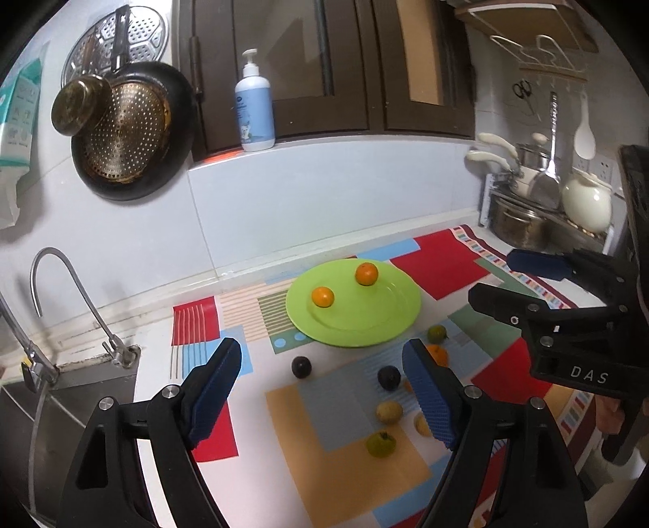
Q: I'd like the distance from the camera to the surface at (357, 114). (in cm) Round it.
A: ~44 cm
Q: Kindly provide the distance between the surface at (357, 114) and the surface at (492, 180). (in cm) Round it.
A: ~41 cm
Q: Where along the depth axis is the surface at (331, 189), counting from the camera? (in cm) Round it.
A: ~44 cm
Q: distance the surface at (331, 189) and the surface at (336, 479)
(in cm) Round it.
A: ~44 cm
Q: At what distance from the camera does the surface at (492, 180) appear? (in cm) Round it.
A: ~53 cm
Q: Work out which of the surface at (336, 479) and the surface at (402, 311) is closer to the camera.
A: The surface at (336, 479)
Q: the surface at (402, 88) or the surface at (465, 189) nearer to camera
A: The surface at (402, 88)
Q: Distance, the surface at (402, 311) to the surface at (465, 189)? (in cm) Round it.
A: ~44 cm
